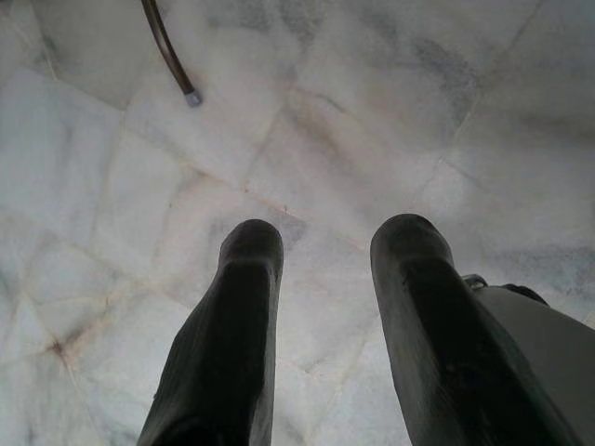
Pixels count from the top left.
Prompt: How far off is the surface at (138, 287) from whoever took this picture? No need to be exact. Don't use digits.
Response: Seventy-one centimetres.

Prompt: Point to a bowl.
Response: No bowl in view.

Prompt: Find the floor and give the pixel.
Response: (372, 111)

